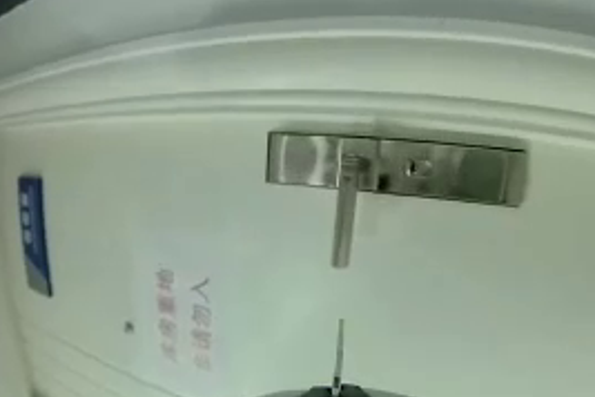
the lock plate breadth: 70 millimeters
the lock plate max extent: 332 millimeters
